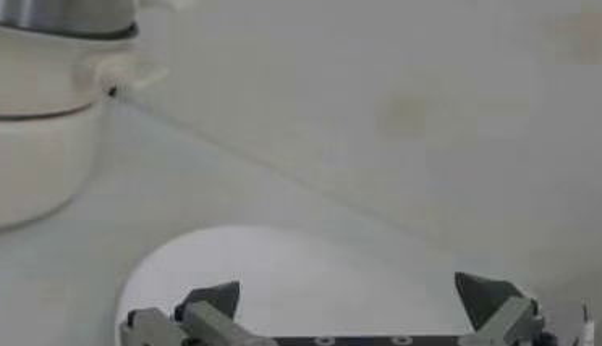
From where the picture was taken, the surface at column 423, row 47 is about 64.0 centimeters away.
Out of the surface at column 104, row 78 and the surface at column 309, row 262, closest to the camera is the surface at column 104, row 78.
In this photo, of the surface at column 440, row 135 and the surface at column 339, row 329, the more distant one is the surface at column 440, row 135.
